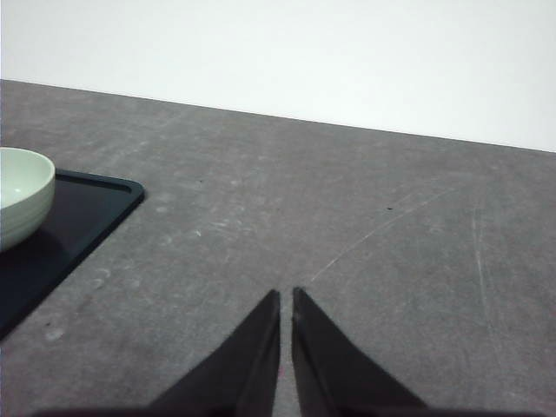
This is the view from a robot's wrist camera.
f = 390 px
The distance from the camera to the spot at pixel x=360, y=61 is 26.2 in.
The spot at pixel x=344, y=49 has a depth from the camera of 25.9 in.
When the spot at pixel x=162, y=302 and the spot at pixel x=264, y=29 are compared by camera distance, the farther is the spot at pixel x=264, y=29.
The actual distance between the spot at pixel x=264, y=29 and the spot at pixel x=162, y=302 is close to 20.5 in.
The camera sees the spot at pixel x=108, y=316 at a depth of 11.1 in.
